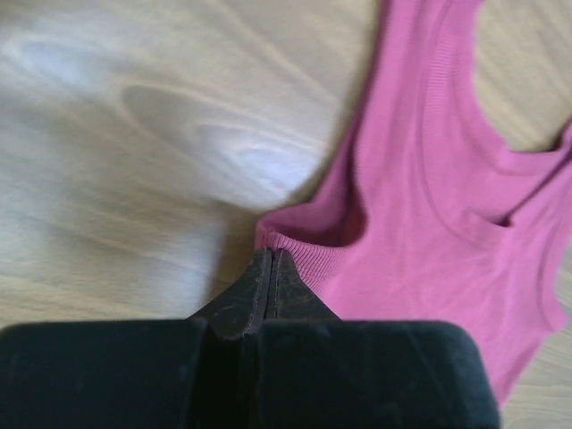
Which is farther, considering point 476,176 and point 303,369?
point 476,176

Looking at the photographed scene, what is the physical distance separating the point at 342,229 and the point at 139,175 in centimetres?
11.7

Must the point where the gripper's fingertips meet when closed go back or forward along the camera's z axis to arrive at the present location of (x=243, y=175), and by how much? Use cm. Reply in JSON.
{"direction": "forward", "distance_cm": 2.8}

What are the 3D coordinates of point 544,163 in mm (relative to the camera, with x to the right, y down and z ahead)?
(204, -45, 275)

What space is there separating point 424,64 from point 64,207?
0.666 ft

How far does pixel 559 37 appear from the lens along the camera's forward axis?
0.250 m

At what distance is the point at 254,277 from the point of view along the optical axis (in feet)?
0.352

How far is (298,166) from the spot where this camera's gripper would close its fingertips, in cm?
6.2

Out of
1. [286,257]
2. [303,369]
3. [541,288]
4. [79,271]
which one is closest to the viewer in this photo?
[303,369]

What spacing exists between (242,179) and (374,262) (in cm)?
10.7

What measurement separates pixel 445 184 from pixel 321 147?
0.104 m

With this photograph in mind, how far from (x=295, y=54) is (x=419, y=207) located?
12.9 centimetres

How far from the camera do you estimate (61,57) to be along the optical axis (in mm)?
133

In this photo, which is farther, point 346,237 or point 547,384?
point 547,384

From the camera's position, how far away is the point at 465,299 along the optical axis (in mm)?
285

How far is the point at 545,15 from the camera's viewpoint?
0.781 feet

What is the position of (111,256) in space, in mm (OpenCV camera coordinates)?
(-82, 17, 162)

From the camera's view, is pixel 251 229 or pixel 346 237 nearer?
pixel 251 229

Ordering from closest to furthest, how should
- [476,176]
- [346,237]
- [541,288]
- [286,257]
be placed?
1. [286,257]
2. [346,237]
3. [476,176]
4. [541,288]

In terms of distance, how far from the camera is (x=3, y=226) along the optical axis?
14.1 cm

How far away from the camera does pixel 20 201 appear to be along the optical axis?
0.141m

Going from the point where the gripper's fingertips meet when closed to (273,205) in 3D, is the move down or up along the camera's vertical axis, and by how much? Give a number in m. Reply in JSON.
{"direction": "up", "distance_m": 0.024}

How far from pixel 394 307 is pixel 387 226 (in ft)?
0.214

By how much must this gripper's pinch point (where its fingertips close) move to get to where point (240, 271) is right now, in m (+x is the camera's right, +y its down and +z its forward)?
(-0.020, 0.012, 0.043)

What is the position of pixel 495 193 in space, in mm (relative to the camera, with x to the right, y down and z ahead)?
(158, -20, 265)

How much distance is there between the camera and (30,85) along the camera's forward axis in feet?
0.433

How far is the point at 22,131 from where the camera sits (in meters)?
0.135
